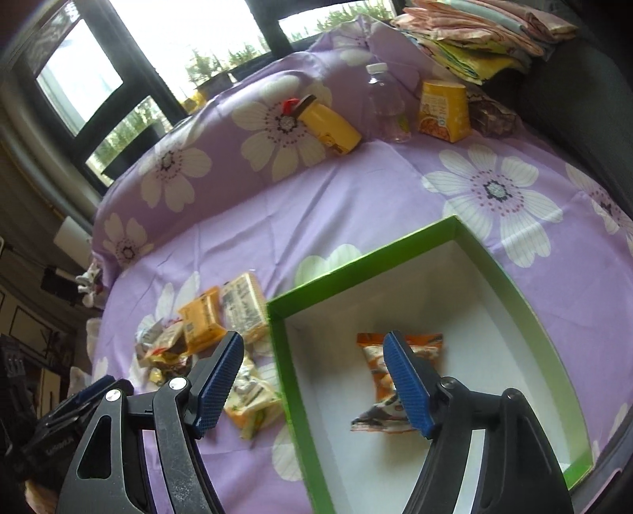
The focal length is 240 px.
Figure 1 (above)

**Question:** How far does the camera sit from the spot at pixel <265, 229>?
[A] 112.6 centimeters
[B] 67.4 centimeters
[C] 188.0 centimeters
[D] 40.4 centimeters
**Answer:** [D] 40.4 centimeters

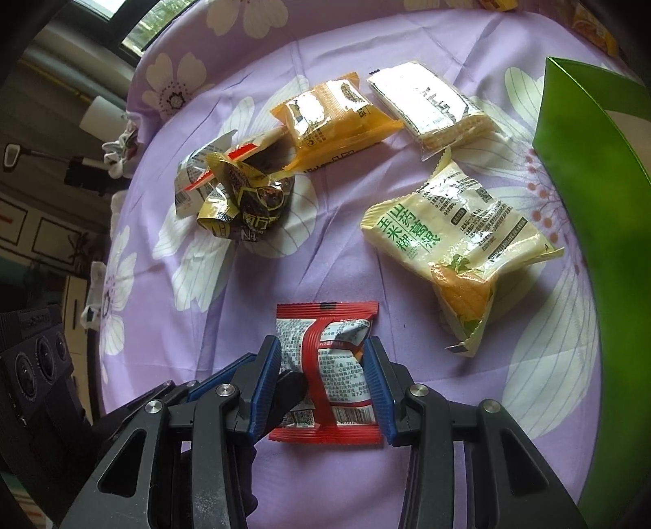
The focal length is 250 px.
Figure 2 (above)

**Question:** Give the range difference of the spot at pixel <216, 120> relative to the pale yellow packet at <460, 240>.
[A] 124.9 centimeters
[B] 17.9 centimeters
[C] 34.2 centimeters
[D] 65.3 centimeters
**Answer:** [B] 17.9 centimeters

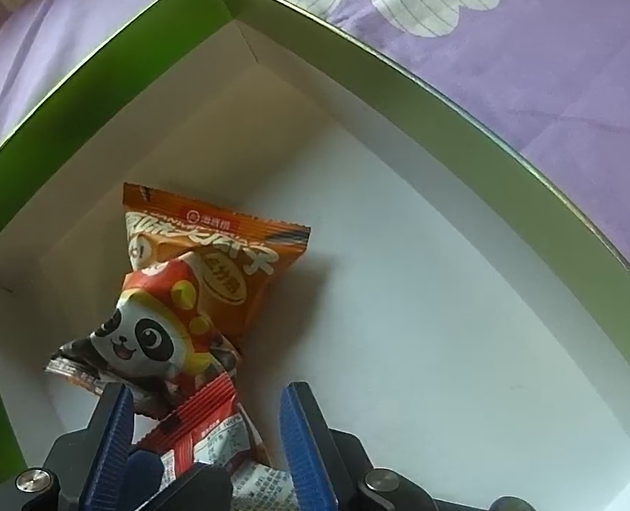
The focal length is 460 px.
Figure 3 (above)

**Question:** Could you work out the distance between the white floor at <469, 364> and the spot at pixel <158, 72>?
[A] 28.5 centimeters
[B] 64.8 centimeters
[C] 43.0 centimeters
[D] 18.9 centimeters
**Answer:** [D] 18.9 centimeters

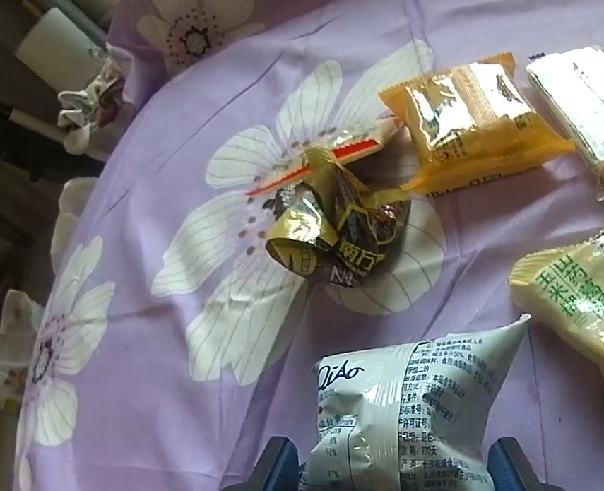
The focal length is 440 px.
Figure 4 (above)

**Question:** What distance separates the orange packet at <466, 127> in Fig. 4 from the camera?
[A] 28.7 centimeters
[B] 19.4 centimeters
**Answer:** [B] 19.4 centimeters

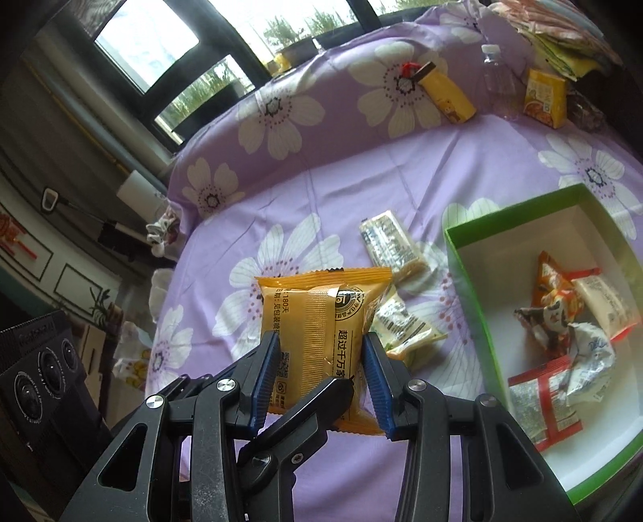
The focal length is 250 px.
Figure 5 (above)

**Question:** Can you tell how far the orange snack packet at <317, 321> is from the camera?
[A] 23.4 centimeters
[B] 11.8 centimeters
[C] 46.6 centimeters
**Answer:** [B] 11.8 centimeters

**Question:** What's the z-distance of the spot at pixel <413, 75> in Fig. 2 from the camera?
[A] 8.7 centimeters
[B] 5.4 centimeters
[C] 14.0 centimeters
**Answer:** [C] 14.0 centimeters

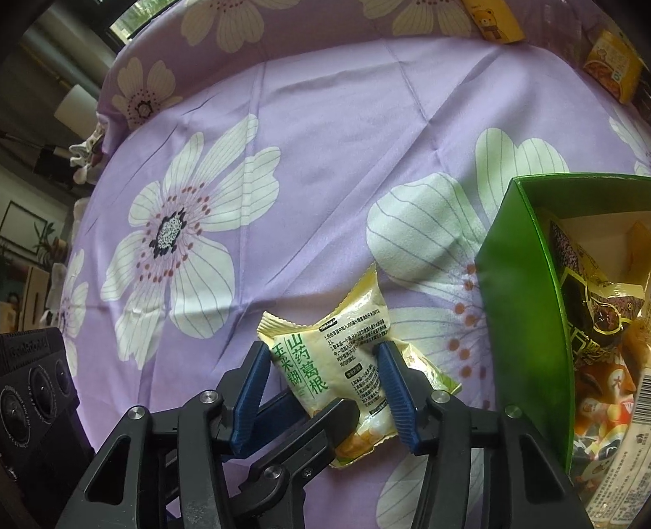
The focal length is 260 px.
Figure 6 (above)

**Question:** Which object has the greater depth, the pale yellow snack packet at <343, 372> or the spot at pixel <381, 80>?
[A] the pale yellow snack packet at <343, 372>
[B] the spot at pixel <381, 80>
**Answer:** [B] the spot at pixel <381, 80>

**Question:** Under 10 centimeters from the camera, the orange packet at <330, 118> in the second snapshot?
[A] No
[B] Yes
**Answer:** [A] No

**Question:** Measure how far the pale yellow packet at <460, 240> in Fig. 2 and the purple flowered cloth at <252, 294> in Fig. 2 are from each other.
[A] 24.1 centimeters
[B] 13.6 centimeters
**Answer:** [B] 13.6 centimeters

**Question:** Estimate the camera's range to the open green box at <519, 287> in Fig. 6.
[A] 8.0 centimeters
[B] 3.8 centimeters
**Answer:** [A] 8.0 centimeters

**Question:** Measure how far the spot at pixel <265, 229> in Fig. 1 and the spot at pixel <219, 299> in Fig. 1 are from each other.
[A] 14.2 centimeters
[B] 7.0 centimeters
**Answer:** [A] 14.2 centimeters

